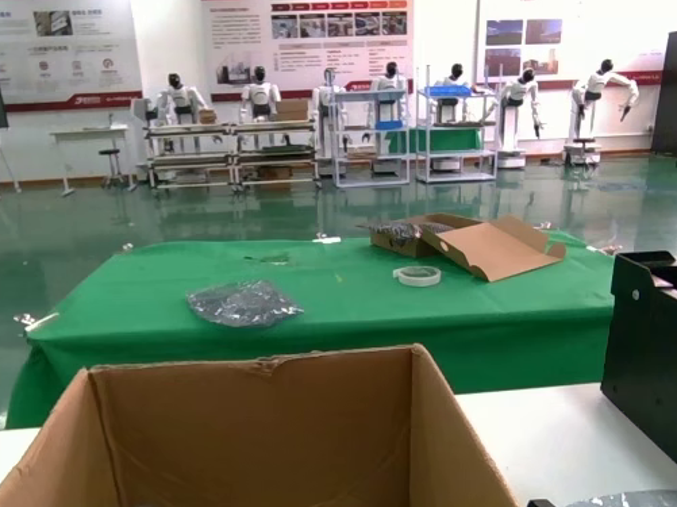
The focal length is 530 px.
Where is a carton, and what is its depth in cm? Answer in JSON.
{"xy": [495, 250], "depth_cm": 114.3}
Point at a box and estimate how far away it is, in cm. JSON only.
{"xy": [327, 481], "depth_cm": 41.5}
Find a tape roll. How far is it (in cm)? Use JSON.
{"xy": [416, 277], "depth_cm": 104.6}
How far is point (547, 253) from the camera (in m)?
1.170
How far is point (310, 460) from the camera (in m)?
0.407
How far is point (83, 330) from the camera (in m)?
0.882
